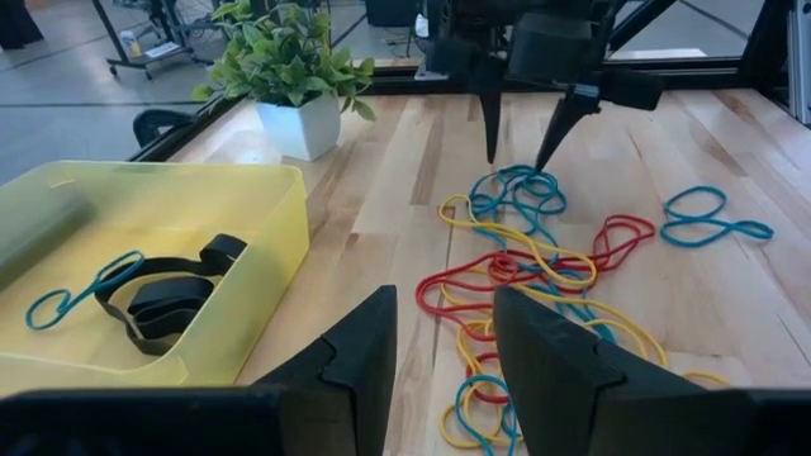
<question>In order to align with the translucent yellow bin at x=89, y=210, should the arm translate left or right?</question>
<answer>left</answer>
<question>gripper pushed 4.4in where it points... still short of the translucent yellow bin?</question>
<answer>Yes.</answer>
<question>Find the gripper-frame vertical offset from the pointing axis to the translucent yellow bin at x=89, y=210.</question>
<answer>Down by 2.3in.</answer>
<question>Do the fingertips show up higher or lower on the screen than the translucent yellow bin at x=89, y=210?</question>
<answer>Lower.</answer>
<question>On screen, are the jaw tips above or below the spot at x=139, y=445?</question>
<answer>Above.</answer>
